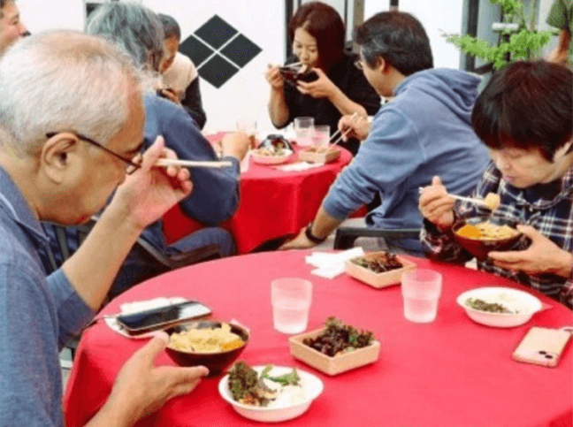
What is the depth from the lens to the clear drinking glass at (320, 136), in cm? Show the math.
Edges: (321, 125), (321, 147)
Physical size across the line of sight: about 11.7 cm
Size in the image = 147 - 125 = 22 px
Focal length: about 790 px
Distance from the camera = focal length * physical size / size in the image = 790 * 11.7 / 22 = 420.1 cm
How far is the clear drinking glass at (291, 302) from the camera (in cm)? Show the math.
Edges: (290, 277), (290, 334)
Physical size across the line of sight: about 12.8 cm
Size in the image = 334 - 277 = 57 px
Distance from the camera = focal length * physical size / size in the image = 790 * 12.8 / 57 = 177.4 cm
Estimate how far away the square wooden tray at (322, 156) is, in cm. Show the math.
Edges: (298, 156), (340, 154)
Physical size across the line of sight: about 20.0 cm
Size in the image = sqrt((340 - 298)^2 + (156 - 154)^2) = 42 px
Distance from the camera = focal length * physical size / size in the image = 790 * 20.0 / 42 = 376.2 cm
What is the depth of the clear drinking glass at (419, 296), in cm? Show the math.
Edges: (421, 268), (421, 323)
Physical size across the line of sight: about 12.7 cm
Size in the image = 323 - 268 = 55 px
Distance from the camera = focal length * physical size / size in the image = 790 * 12.7 / 55 = 182.4 cm
